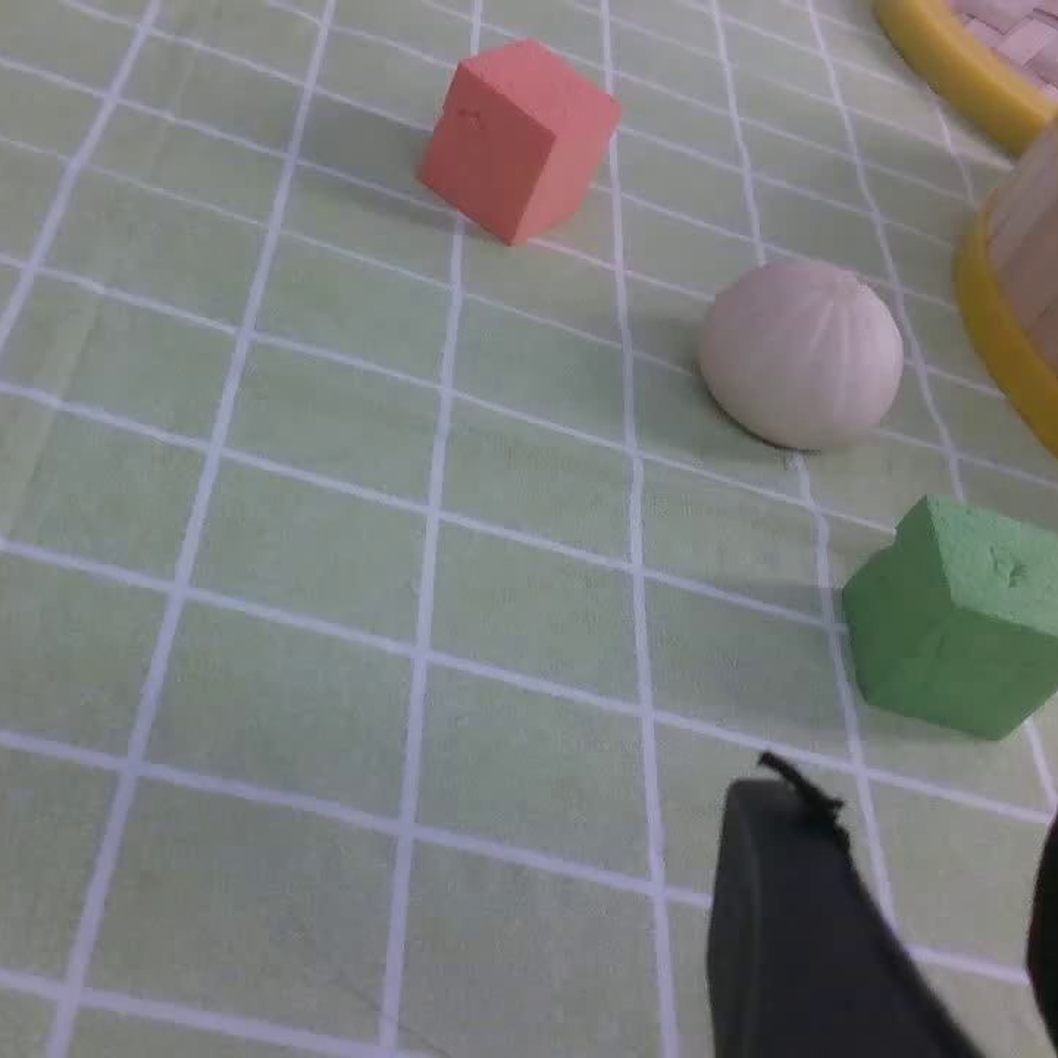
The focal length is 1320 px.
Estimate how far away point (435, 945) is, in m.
0.22
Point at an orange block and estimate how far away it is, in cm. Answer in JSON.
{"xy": [531, 119], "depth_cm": 33.0}
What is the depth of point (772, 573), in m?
0.30
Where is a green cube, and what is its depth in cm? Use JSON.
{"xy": [969, 614], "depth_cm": 26.4}
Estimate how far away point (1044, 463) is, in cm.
37.2
